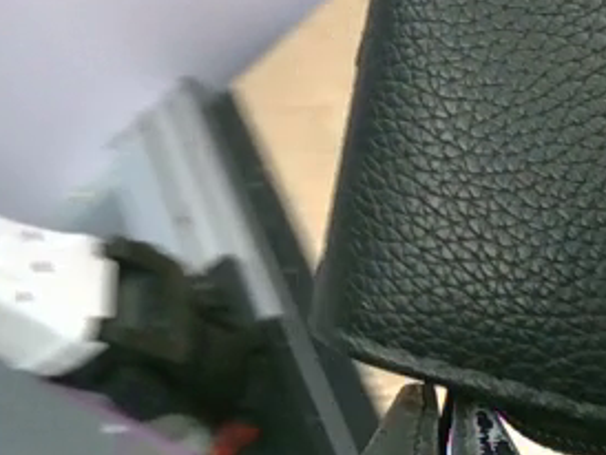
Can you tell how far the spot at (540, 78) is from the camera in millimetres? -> 114 mm
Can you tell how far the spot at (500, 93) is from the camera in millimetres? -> 116 mm
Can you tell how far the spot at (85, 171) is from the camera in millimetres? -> 812 mm
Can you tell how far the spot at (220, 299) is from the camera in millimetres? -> 624 mm
